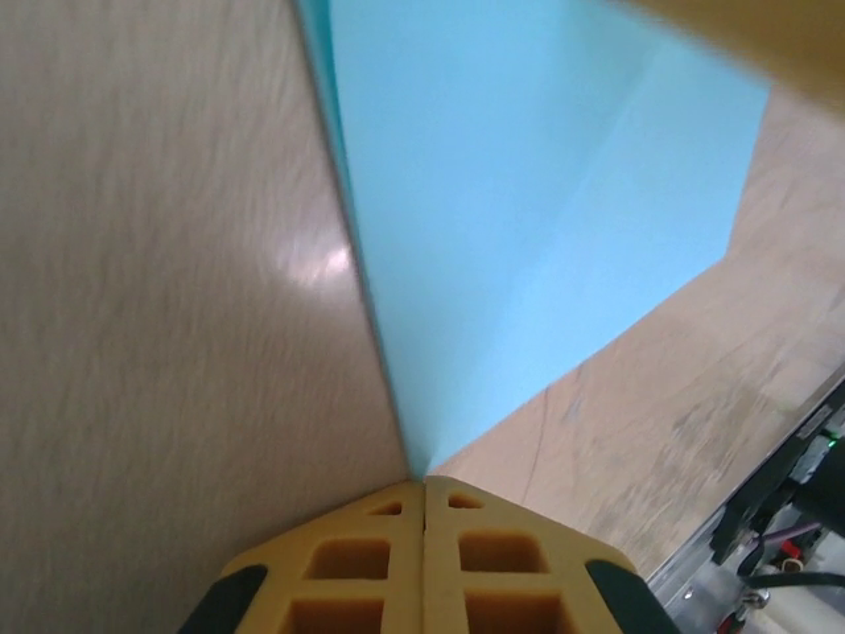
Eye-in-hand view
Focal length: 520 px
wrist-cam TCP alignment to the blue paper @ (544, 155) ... Right: 0.7 inches, up: 2.4 inches
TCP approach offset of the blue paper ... 0.3 inches
